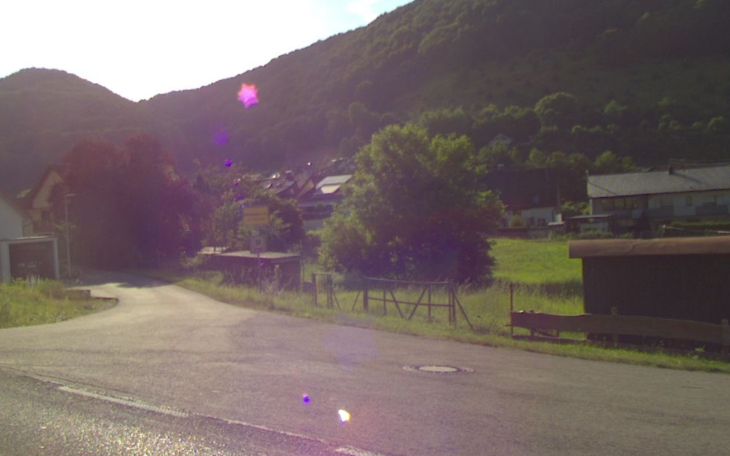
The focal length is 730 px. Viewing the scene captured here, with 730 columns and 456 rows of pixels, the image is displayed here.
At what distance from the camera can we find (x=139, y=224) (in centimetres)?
4814

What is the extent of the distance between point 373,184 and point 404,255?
5089 millimetres

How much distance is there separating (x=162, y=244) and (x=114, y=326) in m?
35.6

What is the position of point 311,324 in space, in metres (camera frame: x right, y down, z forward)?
(-1.12, 1.93, 15.12)

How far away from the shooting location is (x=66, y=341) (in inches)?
408

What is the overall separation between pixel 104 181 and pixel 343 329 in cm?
3969

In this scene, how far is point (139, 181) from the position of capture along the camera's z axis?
161 ft

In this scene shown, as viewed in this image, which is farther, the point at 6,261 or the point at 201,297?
the point at 6,261

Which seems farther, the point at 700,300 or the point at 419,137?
the point at 419,137

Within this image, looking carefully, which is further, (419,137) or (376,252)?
(419,137)

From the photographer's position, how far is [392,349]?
36.5 ft

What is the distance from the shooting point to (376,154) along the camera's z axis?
40.9 m

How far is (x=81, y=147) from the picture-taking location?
52391 mm

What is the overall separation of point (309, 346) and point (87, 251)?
49.7 metres

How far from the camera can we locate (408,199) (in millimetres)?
38550

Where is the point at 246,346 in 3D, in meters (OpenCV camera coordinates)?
(-1.77, 1.73, 10.76)

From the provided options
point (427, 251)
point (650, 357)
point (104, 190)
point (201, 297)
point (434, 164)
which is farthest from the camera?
point (104, 190)

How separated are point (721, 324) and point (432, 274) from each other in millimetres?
26558

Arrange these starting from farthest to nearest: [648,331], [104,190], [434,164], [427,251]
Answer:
1. [104,190]
2. [434,164]
3. [427,251]
4. [648,331]

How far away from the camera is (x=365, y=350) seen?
11.0 metres

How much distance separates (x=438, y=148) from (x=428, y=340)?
1228 inches

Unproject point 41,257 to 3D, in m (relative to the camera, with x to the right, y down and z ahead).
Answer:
(-18.38, 1.62, 39.15)

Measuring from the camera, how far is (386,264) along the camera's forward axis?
39.8 m
